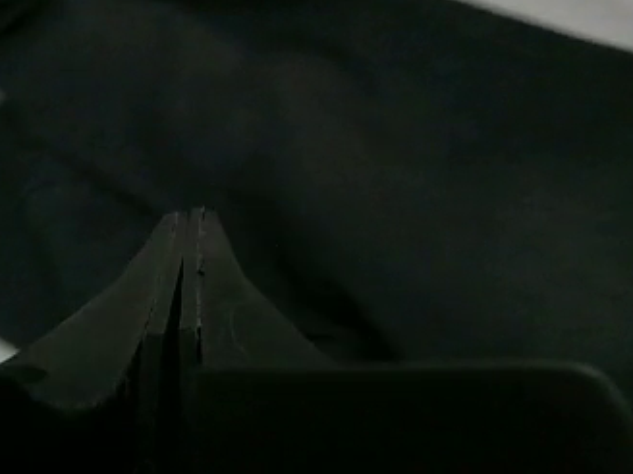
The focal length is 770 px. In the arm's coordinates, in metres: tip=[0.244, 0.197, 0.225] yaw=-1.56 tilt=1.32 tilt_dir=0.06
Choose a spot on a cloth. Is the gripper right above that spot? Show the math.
Cloth: pixel (442, 180)
Spot straight below the gripper: (304, 368)
Offset right in the picture ≈ 0.065 m
Offset up in the picture ≈ 0.069 m
Picture right, in the arm's axes = (cos(yaw), sin(yaw)) = (cos(-1.56), sin(-1.56)) = (0.011, -1.000)
Picture up, in the arm's axes = (-sin(yaw), cos(yaw)) = (1.000, 0.011)
Move = offset right · picture right + offset up · picture up = 0.065 · (0.011, -1.000) + 0.069 · (1.000, 0.011) = (0.070, -0.064) m
Target = tip + move = (0.244, 0.197) + (0.070, -0.064) = (0.314, 0.133) m
Distance to move = √(0.070² + (-0.064)²) = 0.095 m
Lined up (within 0.02 m)? 0.095 ≥ 0.02, so no
